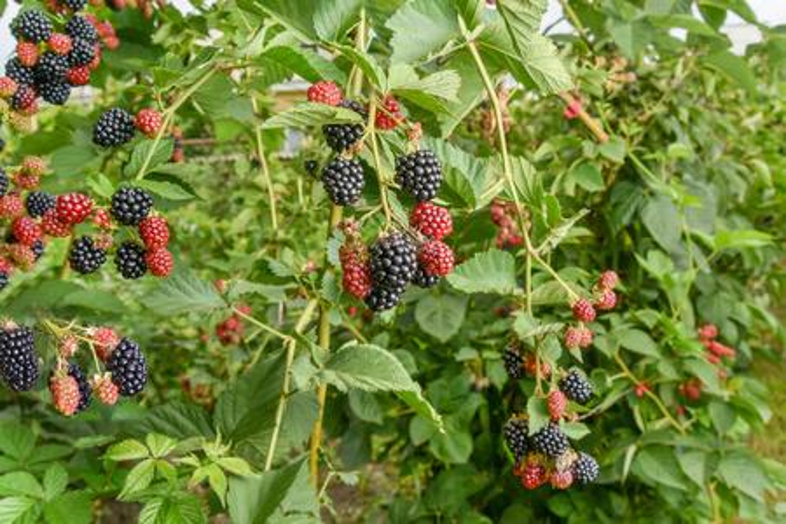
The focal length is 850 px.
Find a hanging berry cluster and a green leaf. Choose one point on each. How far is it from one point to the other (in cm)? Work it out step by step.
Hanging berry cluster: at (392, 245), depth ≈ 36.5 cm
Green leaf: at (365, 371), depth ≈ 38.9 cm
Difference across the image ≈ 5.8 cm
Depth difference = 38.9 - 36.5 = 2.4 cm
Total distance = sqrt(difference across the image^2 + depth difference^2) = sqrt(5.8^2 + 2.4^2) = 6.3 cm
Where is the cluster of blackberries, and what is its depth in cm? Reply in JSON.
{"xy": [547, 456], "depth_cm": 47.4}
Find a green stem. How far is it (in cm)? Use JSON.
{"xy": [287, 379], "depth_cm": 46.9}
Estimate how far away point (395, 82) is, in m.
0.366
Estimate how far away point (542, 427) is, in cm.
45.0
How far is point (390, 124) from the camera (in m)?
0.397
